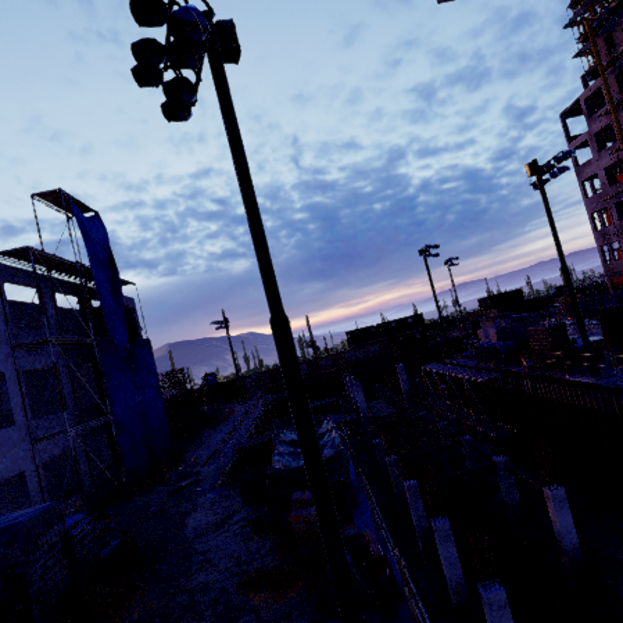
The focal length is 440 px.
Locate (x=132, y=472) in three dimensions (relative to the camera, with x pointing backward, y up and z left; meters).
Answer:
(-23.22, -8.28, 9.17)

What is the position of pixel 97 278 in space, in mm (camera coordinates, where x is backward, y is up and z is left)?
(-24144, 1794, 11395)

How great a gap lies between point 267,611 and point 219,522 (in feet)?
21.9

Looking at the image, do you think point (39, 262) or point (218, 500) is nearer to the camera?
point (218, 500)

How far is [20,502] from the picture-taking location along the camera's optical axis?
75.9 ft

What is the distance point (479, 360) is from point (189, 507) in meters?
25.9

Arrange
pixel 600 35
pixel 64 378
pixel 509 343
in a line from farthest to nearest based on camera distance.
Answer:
pixel 600 35 → pixel 509 343 → pixel 64 378

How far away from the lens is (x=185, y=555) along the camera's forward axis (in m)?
13.1

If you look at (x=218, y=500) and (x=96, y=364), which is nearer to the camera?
(x=218, y=500)

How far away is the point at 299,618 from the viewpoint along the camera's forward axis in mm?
8698

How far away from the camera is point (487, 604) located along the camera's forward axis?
42.3 ft

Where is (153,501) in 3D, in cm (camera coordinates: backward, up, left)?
(-2001, -844, 699)

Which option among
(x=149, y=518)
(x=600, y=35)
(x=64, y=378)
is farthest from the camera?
(x=600, y=35)

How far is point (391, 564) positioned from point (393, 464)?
18.1 m

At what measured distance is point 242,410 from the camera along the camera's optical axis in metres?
46.7

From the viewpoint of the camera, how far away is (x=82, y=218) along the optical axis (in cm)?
2430

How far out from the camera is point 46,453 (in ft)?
64.4

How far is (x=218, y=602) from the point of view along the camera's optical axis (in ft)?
33.9

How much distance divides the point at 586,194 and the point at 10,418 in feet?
193

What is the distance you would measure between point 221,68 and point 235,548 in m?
12.1

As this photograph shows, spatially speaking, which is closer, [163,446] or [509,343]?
[163,446]

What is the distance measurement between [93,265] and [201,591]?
18.3m

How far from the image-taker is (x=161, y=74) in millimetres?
8776
